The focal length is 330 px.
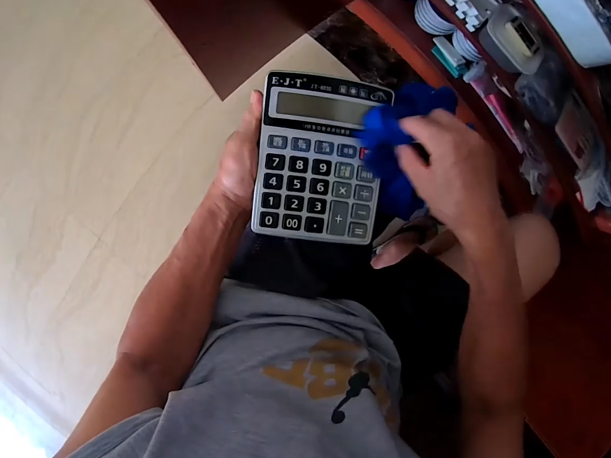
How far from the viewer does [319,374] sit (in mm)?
308

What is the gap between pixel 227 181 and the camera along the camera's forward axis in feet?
1.069

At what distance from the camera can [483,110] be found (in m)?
0.745

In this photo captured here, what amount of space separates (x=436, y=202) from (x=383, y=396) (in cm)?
21.3

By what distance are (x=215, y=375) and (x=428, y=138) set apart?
1.038 ft

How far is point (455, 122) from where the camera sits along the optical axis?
10.13 inches

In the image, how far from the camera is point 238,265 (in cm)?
39.7

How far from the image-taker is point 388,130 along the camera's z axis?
304mm

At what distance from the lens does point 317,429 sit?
22.0 cm

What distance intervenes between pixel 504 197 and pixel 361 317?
0.689m

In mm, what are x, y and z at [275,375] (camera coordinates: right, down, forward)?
(-29, 147, 305)

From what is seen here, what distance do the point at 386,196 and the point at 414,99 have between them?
11.4 cm

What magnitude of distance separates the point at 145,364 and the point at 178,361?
0.036 m

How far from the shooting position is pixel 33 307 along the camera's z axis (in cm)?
77.4

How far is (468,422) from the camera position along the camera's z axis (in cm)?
28.1

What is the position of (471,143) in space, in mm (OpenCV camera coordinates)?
(141, -76, 246)

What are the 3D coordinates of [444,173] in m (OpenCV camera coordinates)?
(0.116, -0.049, 0.254)
